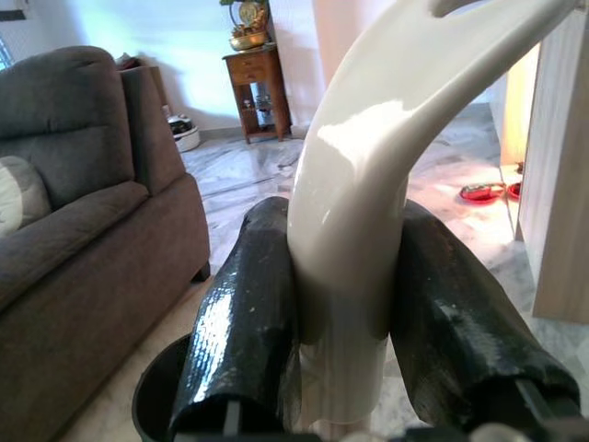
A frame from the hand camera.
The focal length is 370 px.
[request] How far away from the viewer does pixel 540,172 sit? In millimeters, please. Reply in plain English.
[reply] In this image, the depth of pixel 540,172 is roughly 1007 mm.
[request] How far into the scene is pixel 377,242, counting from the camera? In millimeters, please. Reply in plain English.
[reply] The camera sees pixel 377,242 at a depth of 62 mm.
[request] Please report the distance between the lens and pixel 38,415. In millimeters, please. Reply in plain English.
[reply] Along the camera's viewing axis, pixel 38,415 is 863 mm out.
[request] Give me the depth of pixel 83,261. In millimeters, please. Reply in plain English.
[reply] The camera sees pixel 83,261 at a depth of 929 mm.
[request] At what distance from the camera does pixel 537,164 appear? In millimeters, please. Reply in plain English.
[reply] The depth of pixel 537,164 is 1056 mm.
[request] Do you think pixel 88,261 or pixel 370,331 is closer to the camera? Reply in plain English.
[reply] Of pixel 88,261 and pixel 370,331, the shallower in depth is pixel 370,331.
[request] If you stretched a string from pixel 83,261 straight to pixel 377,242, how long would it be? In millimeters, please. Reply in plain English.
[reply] Pixel 83,261 and pixel 377,242 are 1028 mm apart.
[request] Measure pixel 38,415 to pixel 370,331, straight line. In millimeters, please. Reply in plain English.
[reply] The distance from pixel 38,415 to pixel 370,331 is 1085 mm.
